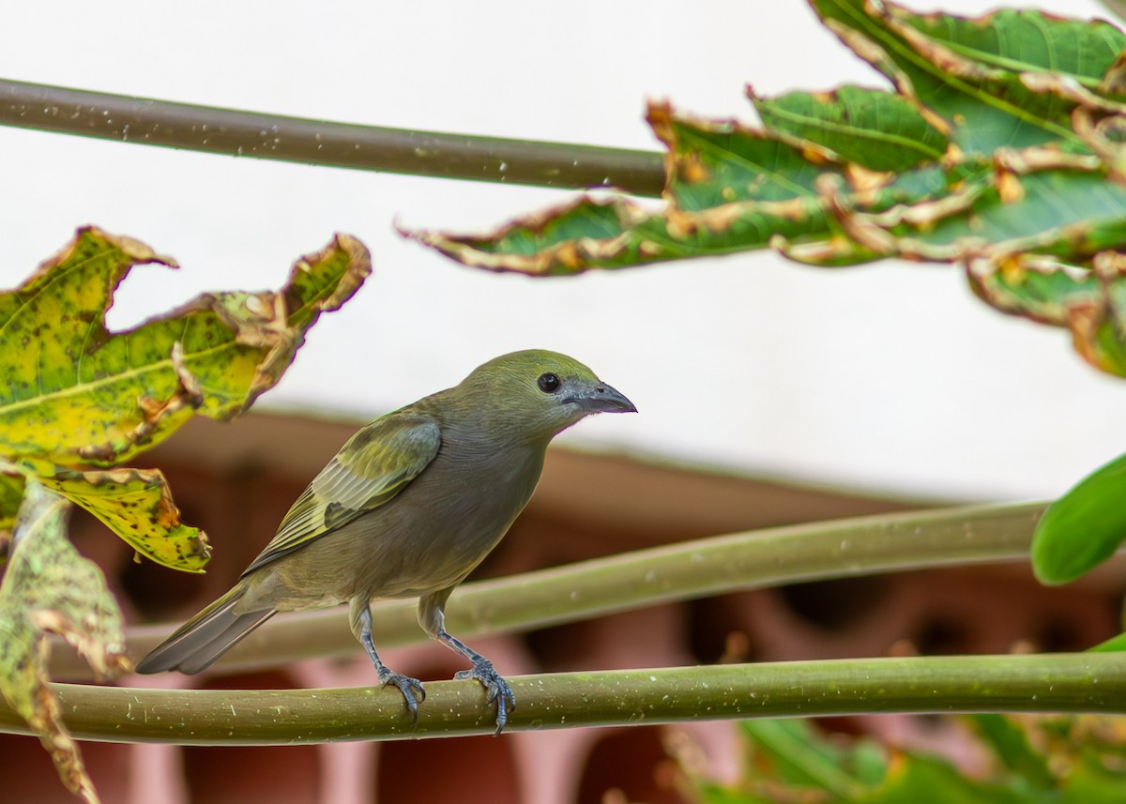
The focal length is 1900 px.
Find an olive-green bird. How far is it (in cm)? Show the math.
Location: (407, 512)
Edge pixels: (137, 671), (590, 371)
Size in pixels = sqrt((590 - 137)^2 + (671 - 371)^2) = 543 px
Real size: about 16.9 cm
Depth = focal length * real size / size in pixels = 1900 * 16.9 / 543 = 59.1 cm
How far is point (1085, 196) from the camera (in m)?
0.404
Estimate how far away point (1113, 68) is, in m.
0.427
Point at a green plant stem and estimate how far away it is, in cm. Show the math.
Location: (646, 578)
Edge pixels: (52, 673), (1038, 517)
Size in pixels = sqrt((1038 - 52)^2 + (673 - 517)^2) = 998 px
Real size: about 28.8 cm
Depth = focal length * real size / size in pixels = 1900 * 28.8 / 998 = 54.8 cm
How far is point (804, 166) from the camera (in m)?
0.426
